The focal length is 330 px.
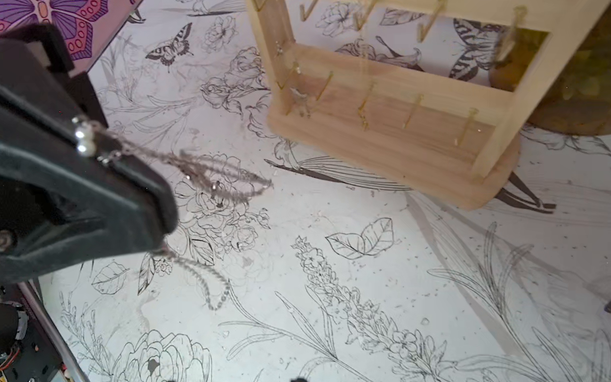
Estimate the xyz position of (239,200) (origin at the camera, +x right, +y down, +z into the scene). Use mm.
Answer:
(-83, 10, 400)

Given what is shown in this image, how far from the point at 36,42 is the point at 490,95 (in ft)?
0.98

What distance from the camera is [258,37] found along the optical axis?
0.32 metres

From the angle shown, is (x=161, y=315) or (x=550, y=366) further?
(x=161, y=315)

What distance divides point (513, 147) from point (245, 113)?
28.6 centimetres

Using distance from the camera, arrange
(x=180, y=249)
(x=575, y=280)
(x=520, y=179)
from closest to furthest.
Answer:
(x=575, y=280)
(x=520, y=179)
(x=180, y=249)

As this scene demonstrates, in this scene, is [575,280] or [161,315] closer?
[575,280]

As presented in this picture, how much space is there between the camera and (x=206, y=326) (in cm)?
35.2

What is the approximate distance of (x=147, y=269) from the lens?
1.267 ft

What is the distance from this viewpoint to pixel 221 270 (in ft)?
1.22

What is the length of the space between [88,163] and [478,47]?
1.427 feet

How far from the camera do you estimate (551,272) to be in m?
0.33

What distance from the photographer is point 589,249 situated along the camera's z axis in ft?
1.09

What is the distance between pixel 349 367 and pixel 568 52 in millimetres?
263

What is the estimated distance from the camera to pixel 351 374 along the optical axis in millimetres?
319

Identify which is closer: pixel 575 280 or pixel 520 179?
pixel 575 280

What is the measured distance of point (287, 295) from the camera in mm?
352

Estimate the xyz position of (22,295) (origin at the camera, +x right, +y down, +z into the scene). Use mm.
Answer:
(-400, 137, 396)

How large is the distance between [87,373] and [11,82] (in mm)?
403

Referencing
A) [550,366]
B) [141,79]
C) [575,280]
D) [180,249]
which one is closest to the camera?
[550,366]

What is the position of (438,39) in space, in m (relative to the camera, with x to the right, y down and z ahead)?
(0.142, -0.159, 0.431)

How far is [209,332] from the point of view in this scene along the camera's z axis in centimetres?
34.9

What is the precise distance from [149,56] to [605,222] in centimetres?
57.8
